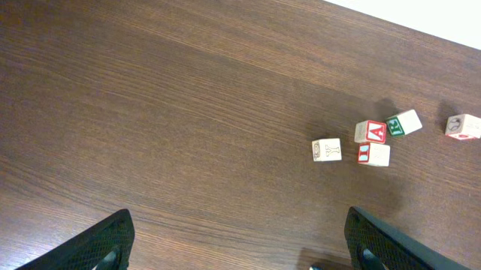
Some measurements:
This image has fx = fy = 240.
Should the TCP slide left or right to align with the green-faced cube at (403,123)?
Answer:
Right.
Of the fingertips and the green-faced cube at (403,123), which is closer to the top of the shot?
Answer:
The green-faced cube at (403,123).
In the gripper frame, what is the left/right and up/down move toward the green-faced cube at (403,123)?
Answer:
240 mm to the right / 69 mm down.
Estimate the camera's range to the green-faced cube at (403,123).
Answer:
~357 mm.
